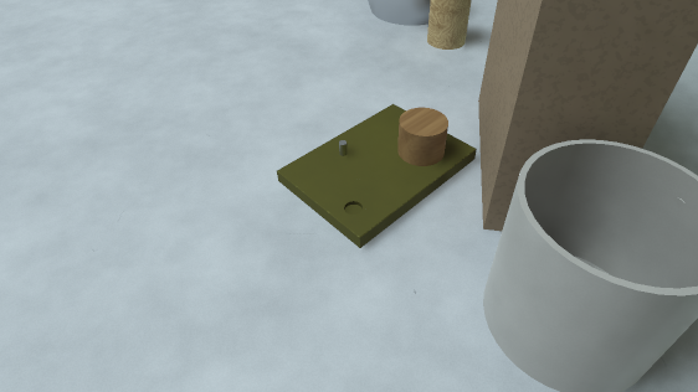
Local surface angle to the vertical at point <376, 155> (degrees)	90
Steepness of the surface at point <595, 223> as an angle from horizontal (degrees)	90
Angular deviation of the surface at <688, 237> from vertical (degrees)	0
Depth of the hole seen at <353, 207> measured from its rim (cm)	0.3
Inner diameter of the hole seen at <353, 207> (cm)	1.2
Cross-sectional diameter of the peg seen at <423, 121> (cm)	3.5
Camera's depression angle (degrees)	45
